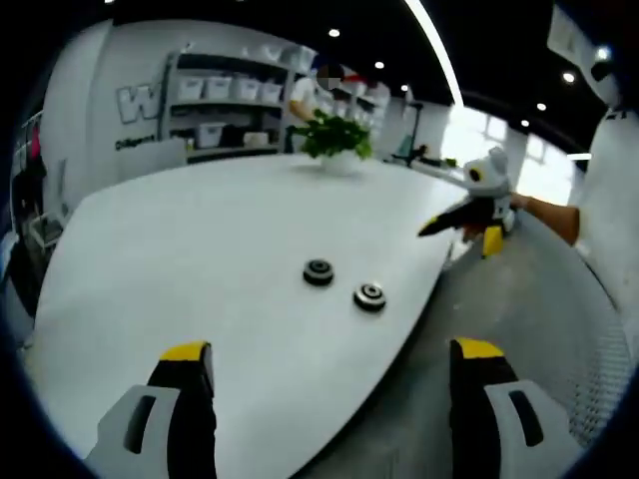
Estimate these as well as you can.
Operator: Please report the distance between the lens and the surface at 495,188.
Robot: 0.235 m
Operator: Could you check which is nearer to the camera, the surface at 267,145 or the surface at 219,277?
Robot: the surface at 219,277
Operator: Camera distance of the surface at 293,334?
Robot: 0.214 m
